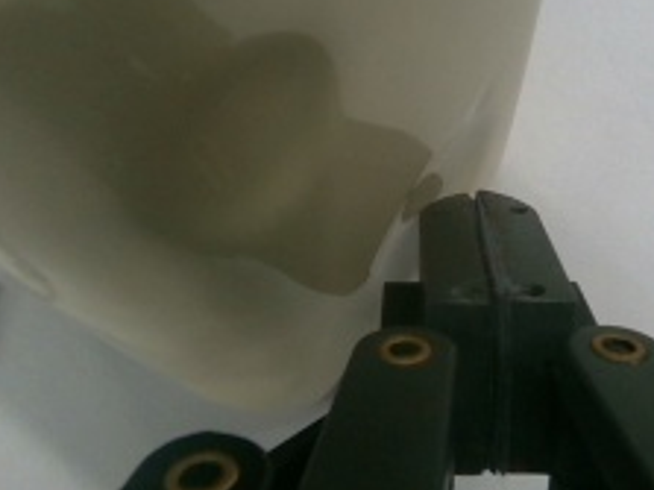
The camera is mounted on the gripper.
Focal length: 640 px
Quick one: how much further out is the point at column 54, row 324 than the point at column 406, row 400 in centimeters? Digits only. 7.9
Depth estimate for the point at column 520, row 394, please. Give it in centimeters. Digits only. 7.5
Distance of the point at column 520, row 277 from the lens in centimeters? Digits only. 7.9
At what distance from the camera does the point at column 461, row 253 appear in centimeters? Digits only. 8.8
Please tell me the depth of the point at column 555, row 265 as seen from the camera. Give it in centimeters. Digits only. 8.2
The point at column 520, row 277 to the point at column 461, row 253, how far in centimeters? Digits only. 1.1
